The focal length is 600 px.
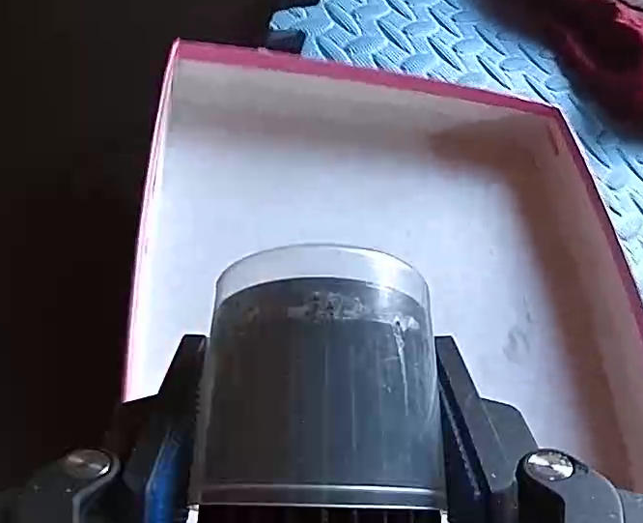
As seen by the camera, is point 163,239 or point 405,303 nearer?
point 405,303

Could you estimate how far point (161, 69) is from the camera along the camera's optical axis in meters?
0.280

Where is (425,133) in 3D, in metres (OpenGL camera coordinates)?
(0.049, 0.059, -0.270)

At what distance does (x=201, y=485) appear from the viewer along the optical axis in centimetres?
9.0

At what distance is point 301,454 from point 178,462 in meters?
0.022

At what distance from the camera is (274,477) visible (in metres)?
0.084

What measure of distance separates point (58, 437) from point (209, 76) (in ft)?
0.502

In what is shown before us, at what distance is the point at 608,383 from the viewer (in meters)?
0.226

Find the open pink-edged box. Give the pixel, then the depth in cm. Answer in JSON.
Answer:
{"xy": [369, 187], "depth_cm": 25.1}

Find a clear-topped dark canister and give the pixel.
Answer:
(321, 380)

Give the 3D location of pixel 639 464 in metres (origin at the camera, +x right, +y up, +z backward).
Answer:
(0.126, -0.084, -0.204)

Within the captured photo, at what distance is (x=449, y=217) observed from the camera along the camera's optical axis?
25.4cm

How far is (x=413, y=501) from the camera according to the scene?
84 millimetres

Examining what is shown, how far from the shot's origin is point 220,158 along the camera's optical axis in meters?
0.237

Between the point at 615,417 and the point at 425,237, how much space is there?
11.2 cm

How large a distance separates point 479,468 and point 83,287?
17.0 centimetres

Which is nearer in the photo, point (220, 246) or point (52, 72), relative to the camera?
point (220, 246)

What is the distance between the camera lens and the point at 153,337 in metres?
0.191

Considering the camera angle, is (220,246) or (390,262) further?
(220,246)
